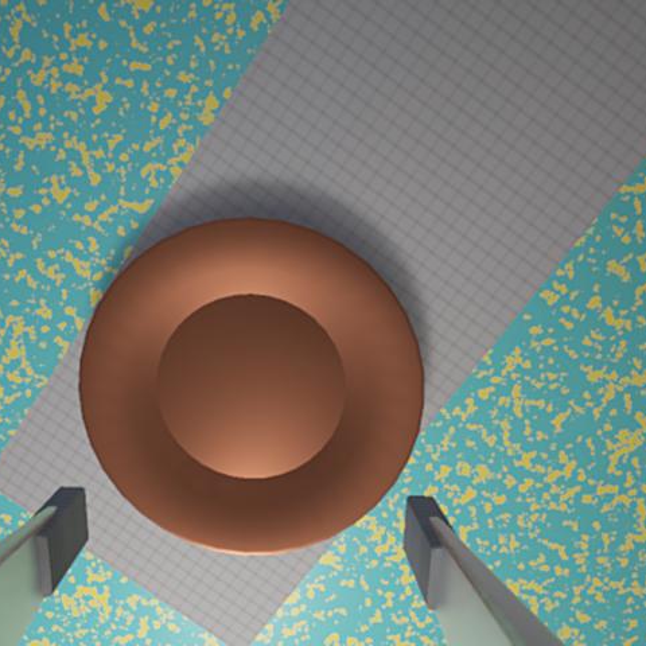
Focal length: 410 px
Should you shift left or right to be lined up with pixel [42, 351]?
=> left
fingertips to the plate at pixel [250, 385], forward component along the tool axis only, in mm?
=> 187 mm
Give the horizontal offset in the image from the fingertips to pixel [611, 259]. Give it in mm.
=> 249 mm right
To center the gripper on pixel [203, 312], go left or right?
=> left
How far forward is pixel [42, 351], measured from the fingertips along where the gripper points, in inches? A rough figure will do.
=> 8 in
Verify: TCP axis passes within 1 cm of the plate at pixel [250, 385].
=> no
